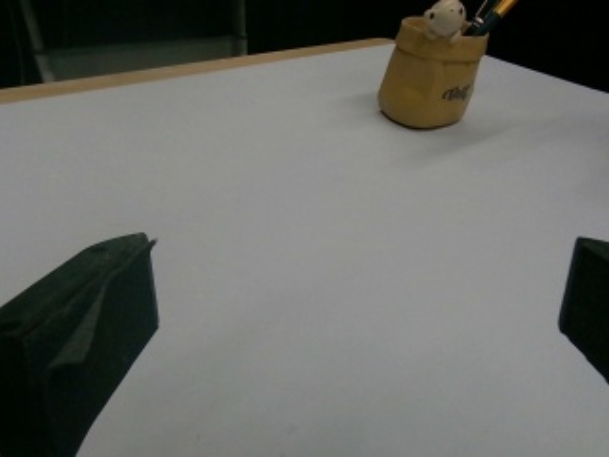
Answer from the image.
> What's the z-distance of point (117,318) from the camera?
7.2 cm.
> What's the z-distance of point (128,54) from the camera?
159.7 cm.
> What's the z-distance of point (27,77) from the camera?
146.4 cm.
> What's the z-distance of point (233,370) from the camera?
16.6 cm.
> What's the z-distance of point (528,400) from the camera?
16.4 cm.
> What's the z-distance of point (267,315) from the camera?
19.0 cm.
